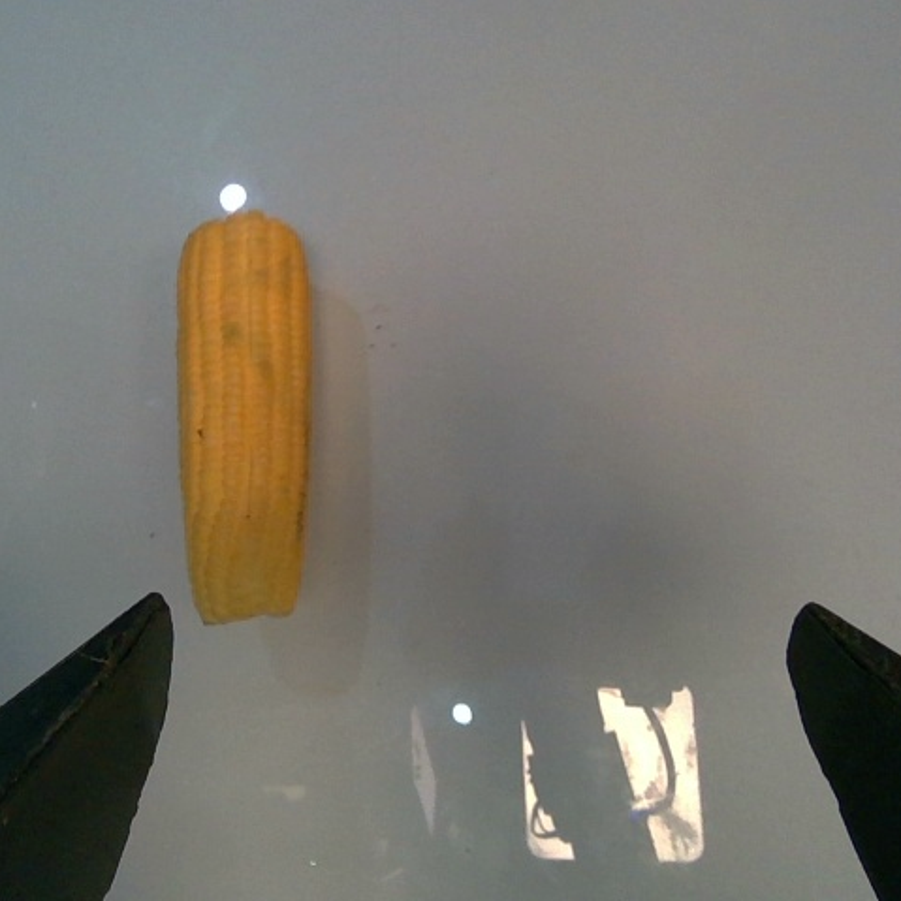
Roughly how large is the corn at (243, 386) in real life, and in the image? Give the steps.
True span ≈ 15.1 cm
Endpoints: (243, 213), (243, 617)
Span in pixels = 617 - 213 = 404 px
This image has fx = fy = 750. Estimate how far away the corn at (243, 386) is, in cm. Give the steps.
Depth = focal length · true span / span in pixels = 750 · 15.1 / 404 = 28.0 cm
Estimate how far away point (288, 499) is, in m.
0.273
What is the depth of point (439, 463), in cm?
30.5
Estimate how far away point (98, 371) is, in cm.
33.5
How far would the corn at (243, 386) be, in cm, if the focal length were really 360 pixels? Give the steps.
Depth = focal length · true span / span in pixels = 360 · 15.1 / 404 = 13.5 cm
